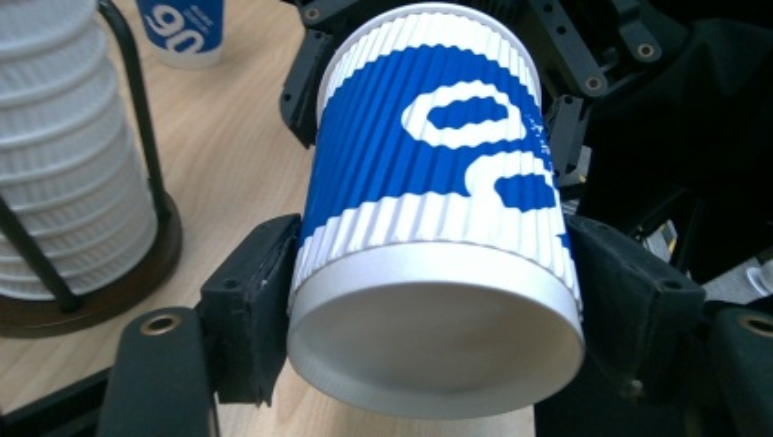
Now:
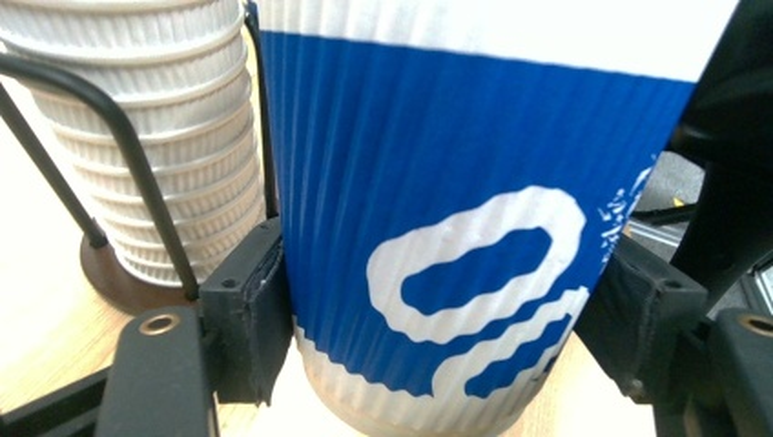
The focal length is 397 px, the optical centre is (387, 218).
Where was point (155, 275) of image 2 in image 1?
[19, 289]
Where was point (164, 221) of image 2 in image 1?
[18, 233]
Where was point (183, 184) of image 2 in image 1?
[39, 194]
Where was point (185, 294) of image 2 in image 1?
[59, 306]
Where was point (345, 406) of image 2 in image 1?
hidden
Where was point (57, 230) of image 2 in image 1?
out of view
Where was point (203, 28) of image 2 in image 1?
[36, 20]
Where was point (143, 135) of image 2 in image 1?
out of view
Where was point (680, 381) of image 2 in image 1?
on the gripper
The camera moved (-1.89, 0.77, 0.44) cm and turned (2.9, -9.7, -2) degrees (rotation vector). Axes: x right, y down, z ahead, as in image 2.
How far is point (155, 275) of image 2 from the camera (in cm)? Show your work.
In image 1: (19, 289)
Lens distortion: small
Without the rotation = (19, 289) rotated by (-2.9, 9.7, 2) degrees = (123, 289)
Disparity in x = 123 - 155 = -32 px
Pixels from centre = 123 - 387 = -264 px
Depth = (focal length × move right - pixels from centre × move ahead) / disparity = (397 × (-1.89) - (-264) × 0.44) / (-32) = (-750.33 - (-116.16)) / (-32) = -634.17 / (-32) = 19.8 cm
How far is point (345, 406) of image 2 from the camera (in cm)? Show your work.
In image 1: hidden, so can't triangulate
Depth ≈ 7.8 cm
